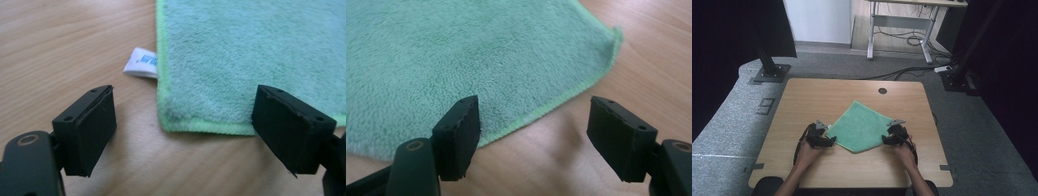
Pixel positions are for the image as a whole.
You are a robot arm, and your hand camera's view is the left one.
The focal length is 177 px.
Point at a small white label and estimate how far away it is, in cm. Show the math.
Location: (141, 62)
Opposite edges: (140, 76), (143, 48)
Size in pixels = √((143 - 140)² + (76 - 48)²) = 28 px
True size ≈ 1.9 cm
Depth = focal length · true size / size in pixels = 177 · 1.9 / 28 = 12.0 cm
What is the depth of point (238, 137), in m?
0.096
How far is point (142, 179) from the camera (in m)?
0.088
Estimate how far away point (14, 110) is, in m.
0.102
